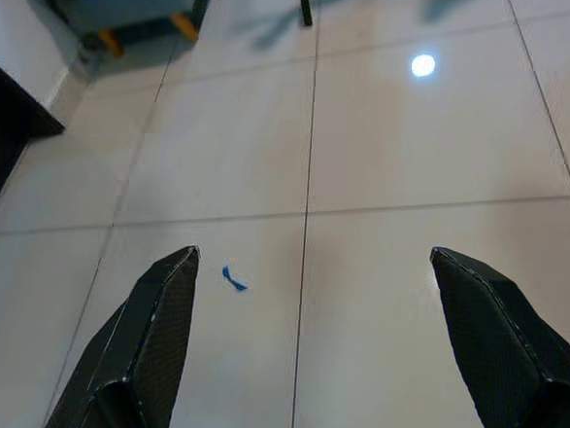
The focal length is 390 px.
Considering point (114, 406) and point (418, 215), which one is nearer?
point (114, 406)

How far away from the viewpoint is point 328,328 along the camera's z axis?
73.6 centimetres

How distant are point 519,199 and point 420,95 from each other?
0.344m

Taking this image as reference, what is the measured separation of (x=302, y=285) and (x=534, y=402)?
734 millimetres

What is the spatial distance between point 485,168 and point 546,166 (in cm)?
11.3

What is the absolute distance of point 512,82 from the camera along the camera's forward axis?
2.911 feet

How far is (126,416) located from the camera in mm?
71

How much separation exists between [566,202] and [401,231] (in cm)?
30.8

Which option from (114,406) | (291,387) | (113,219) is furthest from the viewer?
(113,219)

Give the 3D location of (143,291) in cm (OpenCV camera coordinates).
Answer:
(-3.1, 1.7, 8.6)

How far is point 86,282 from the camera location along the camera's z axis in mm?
952

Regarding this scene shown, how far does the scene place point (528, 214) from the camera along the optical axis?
746mm

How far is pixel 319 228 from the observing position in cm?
84.8

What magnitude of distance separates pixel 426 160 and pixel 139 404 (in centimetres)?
85.5

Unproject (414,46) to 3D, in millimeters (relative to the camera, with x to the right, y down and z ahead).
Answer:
(354, -459, 1060)

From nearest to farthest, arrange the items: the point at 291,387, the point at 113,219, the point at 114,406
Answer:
the point at 114,406, the point at 291,387, the point at 113,219

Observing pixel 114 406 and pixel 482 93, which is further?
pixel 482 93

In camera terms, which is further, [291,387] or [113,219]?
[113,219]

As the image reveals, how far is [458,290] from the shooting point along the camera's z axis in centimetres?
9.8

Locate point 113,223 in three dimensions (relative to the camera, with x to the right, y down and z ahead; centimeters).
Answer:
(-45.8, 2.4, 104.2)

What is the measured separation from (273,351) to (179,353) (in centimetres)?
68.9

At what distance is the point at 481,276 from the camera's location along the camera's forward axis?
90mm

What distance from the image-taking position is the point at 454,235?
757 millimetres
